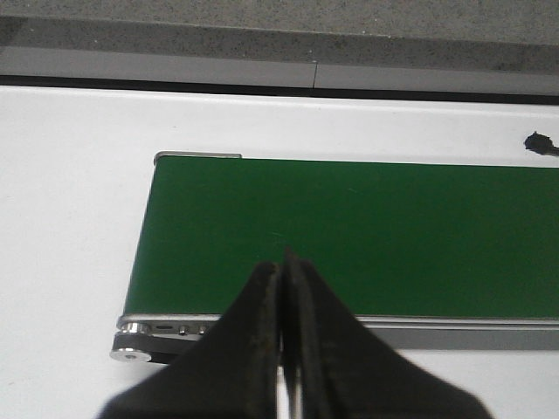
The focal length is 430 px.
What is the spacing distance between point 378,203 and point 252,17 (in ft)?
0.87

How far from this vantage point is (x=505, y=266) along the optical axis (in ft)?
1.14

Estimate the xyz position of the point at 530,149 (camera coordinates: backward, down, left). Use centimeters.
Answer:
(-52.9, -5.1, -30.5)

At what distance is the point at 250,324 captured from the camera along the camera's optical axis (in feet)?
0.26

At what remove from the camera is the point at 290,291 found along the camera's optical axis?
3.78 inches

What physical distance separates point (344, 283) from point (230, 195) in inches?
4.83

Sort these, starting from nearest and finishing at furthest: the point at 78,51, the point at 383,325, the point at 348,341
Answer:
the point at 348,341 → the point at 383,325 → the point at 78,51

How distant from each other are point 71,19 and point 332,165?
0.32 meters

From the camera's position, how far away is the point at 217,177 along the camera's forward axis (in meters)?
0.38

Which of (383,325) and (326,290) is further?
(383,325)

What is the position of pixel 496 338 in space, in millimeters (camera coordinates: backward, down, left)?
(-377, 127, -187)

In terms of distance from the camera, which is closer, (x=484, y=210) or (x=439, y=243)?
(x=439, y=243)

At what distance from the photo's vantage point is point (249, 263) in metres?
0.34

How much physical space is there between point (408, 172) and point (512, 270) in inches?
4.64

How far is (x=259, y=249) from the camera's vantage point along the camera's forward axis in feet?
1.13

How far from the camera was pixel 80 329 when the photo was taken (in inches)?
14.31

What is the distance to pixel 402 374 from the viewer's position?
0.201 ft
